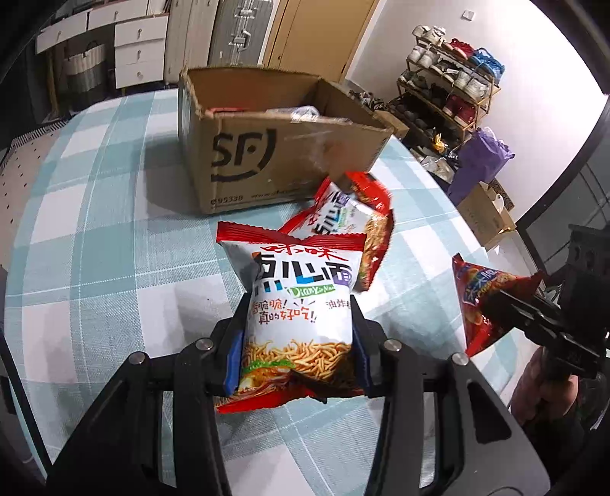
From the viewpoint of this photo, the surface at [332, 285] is 9.7 centimetres away.
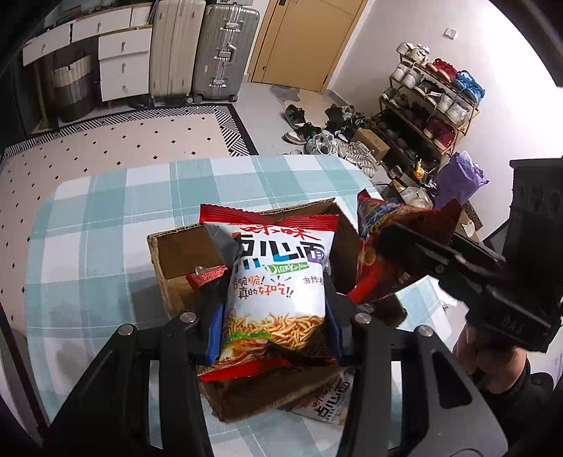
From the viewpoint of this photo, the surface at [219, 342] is 7.3 centimetres away.
